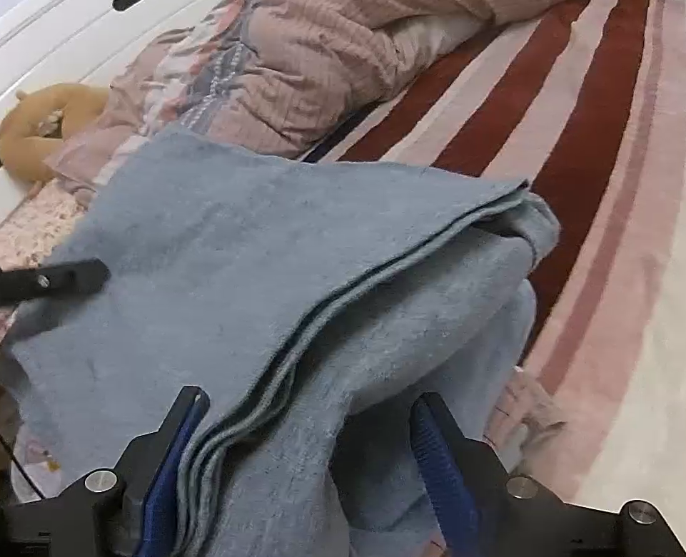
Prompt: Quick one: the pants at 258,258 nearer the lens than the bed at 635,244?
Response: yes

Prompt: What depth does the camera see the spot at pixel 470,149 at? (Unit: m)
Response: around 0.480m

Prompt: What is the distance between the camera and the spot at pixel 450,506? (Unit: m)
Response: around 0.083m

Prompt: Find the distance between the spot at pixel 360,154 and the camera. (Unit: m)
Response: around 0.578m

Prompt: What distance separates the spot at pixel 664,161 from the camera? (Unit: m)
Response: around 0.336m

